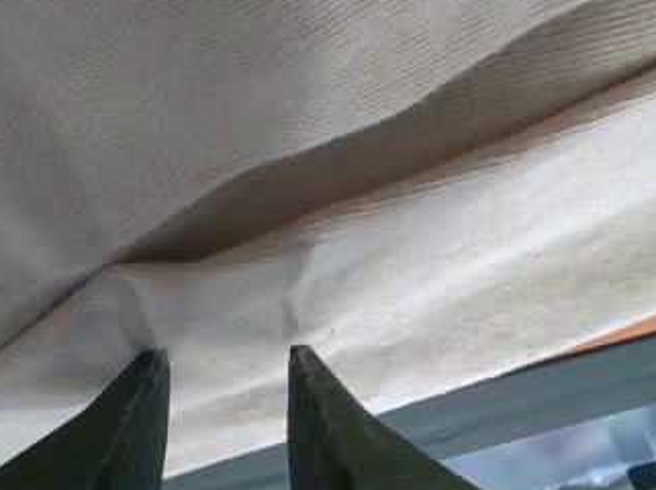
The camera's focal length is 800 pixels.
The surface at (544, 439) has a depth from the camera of 0.381 m.
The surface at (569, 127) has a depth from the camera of 0.104 m.
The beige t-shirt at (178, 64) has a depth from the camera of 0.073 m.
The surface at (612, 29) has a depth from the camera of 0.092 m.
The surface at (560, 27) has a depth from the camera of 0.088 m.
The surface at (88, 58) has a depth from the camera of 0.069 m.
